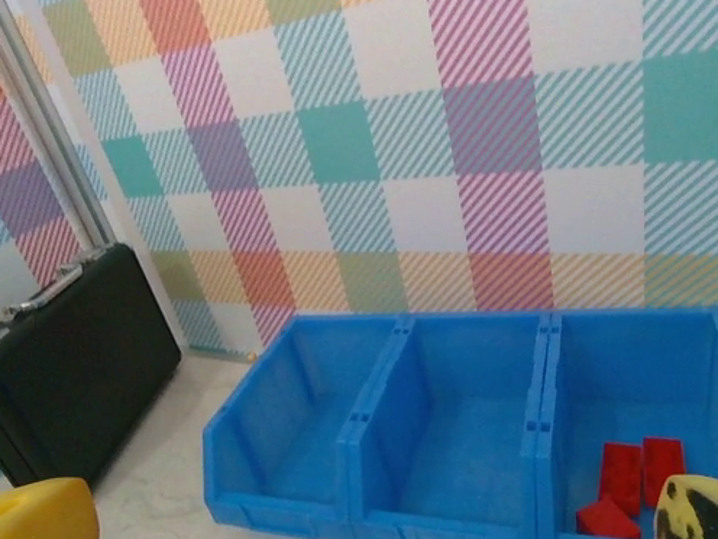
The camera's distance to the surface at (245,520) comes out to 52 cm.
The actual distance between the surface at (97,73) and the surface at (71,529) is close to 80 cm.
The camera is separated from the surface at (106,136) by 81 cm.
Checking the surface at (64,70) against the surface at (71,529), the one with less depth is the surface at (71,529).
